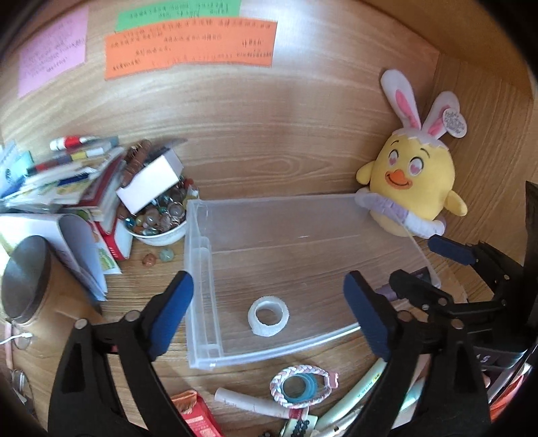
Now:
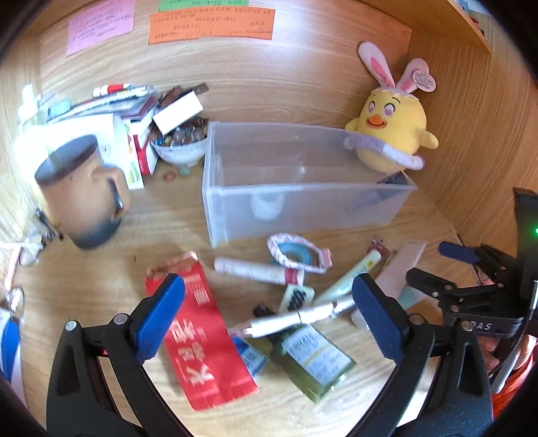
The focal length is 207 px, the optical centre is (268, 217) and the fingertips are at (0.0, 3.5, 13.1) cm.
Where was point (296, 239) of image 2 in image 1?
[301, 369]
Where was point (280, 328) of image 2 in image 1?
out of view
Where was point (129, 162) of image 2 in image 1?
[98, 250]
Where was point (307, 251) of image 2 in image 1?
[313, 378]
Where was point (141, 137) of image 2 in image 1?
[106, 221]
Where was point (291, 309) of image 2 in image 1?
[294, 436]
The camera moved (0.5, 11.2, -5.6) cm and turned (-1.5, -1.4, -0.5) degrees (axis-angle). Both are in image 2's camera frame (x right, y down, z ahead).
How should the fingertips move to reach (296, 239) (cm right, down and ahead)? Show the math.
In image 1: (301, 369)
Lens distortion: too large to triangulate
Estimated depth ≈ 20.7 cm
Right of the camera = (x - centre x) × depth / focal length = (296 - 268) × 20.7 / 207 = 2.8 cm
Down from the camera = (y - centre y) × depth / focal length = (239 - 217) × 20.7 / 207 = 2.2 cm
Offset = (right, down, depth) - fingertips = (2.8, 2.2, 20.7) - (0.0, 3.5, 13.1) = (2.8, -1.3, 7.6) cm
Would closing now pinch that exact spot? no
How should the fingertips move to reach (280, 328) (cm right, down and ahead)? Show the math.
In image 1: out of view, so can't triangulate
Estimated depth ≈ 13.0 cm
Right of the camera ≈ 0.8 cm
Down from the camera ≈ 7.8 cm
Offset = (right, down, depth) - fingertips = (0.8, 7.8, 13.0) - (0.0, 3.5, 13.1) = (0.8, 4.3, -0.1) cm
Would closing now pinch that exact spot? no
